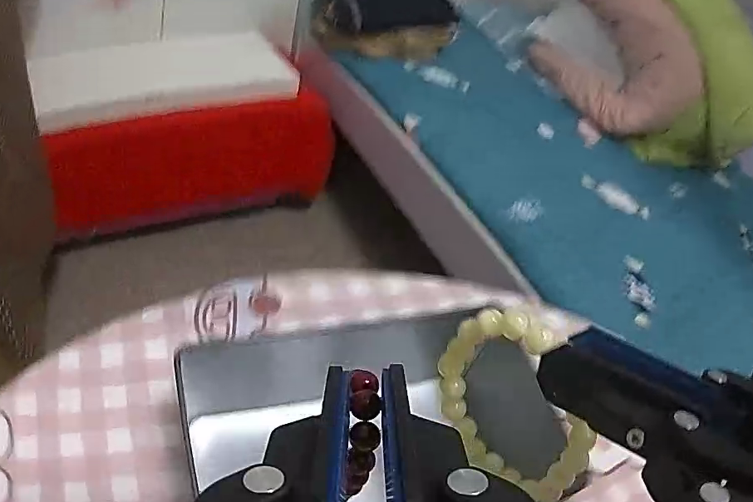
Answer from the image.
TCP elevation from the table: 0.118 m
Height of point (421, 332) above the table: 0.062 m
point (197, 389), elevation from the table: 0.063 m
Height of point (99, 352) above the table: 0.000 m
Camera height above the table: 0.233 m
